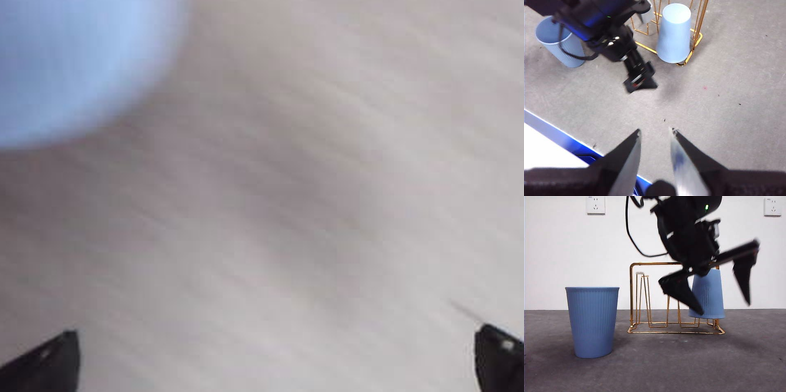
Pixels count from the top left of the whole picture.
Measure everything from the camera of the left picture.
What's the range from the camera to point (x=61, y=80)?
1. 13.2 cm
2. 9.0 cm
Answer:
1
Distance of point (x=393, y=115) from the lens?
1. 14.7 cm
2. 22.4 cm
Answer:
2
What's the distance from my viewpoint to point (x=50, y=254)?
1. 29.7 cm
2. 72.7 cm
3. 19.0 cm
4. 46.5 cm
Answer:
3
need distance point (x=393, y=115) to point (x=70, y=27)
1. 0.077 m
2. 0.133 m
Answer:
2
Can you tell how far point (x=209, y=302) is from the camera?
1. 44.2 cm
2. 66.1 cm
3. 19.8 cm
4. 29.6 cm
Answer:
3
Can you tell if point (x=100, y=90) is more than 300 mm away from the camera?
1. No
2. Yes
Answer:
1
